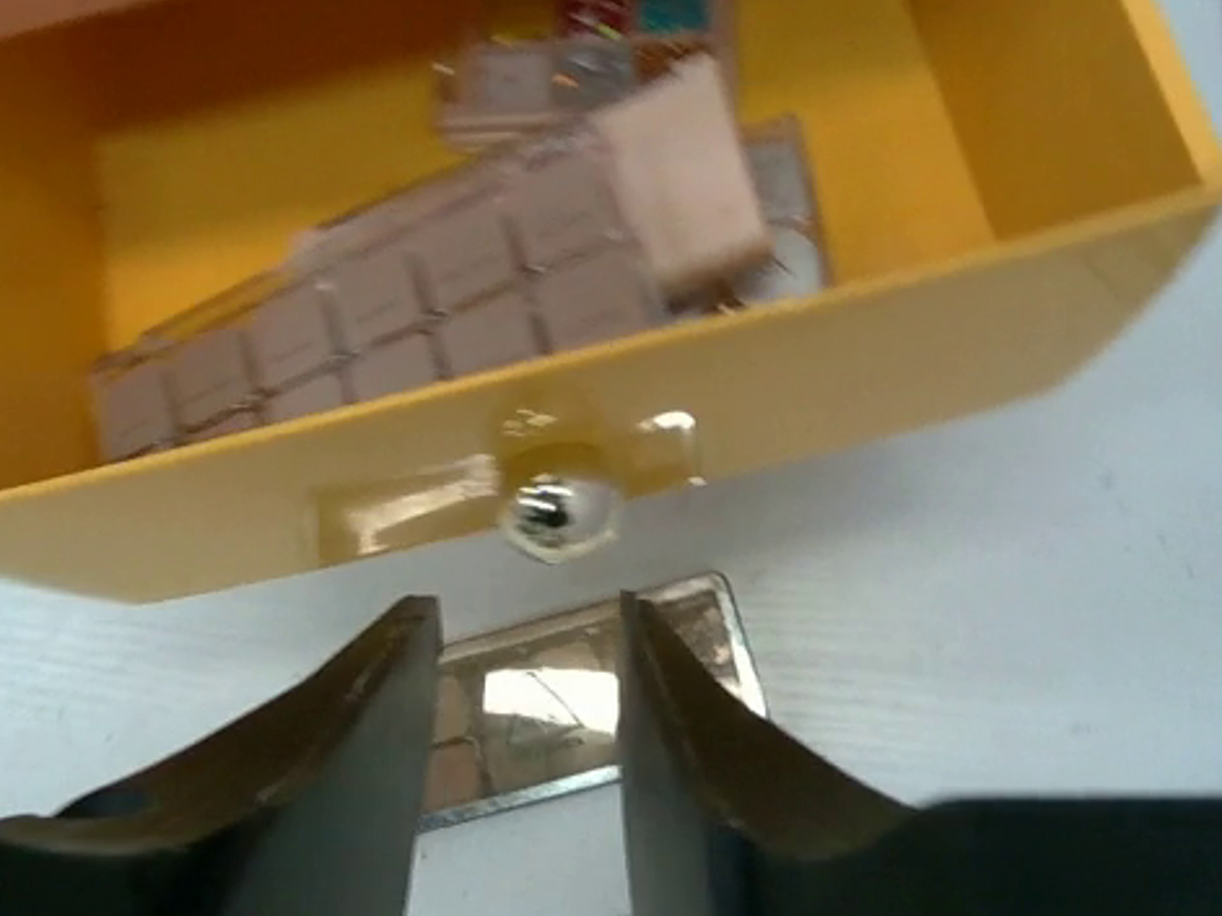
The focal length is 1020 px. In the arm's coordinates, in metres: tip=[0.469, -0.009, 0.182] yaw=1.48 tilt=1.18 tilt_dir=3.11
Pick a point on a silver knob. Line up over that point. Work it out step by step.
Silver knob: at (559, 520)
Spot straight below the gripper: (626, 723)
Gap right in the picture ≈ 0.001 m
Gap up in the picture ≈ 0.024 m
Picture right, in the arm's axes = (cos(yaw), sin(yaw)) = (cos(1.48), sin(1.48)) = (0.091, 0.996)
Picture up, in the arm's axes = (-sin(yaw), cos(yaw)) = (-0.996, 0.091)
Move = gap right × picture right + gap up × picture up = 0.001 × (0.091, 0.996) + 0.024 × (-0.996, 0.091) = (-0.024, 0.003) m
New position = tip + move = (0.469, -0.009) + (-0.024, 0.003) = (0.445, -0.006) m
Distance to move = √((-0.024)² + 0.003²) = 0.024 m
Already lined up (within 0.02 m)? 0.024 ≥ 0.02, so no
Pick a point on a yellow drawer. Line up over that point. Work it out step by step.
Yellow drawer: at (76, 182)
Spot straight below the gripper: (626, 723)
Gap right in the picture ≈ -0.127 m
Gap up in the picture ≈ 0.123 m
Picture right, in the arm's axes = (cos(yaw), sin(yaw)) = (cos(1.48), sin(1.48)) = (0.091, 0.996)
Picture up, in the arm's axes = (-sin(yaw), cos(yaw)) = (-0.996, 0.091)
Move = gap right × picture right + gap up × picture up = -0.127 × (0.091, 0.996) + 0.123 × (-0.996, 0.091) = (-0.134, -0.115) m
New position = tip + move = (0.469, -0.009) + (-0.134, -0.115) = (0.335, -0.124) m
Distance to move = √((-0.134)² + (-0.115)²) = 0.177 m
Already lined up (within 0.02 m)? 0.177 ≥ 0.02, so no
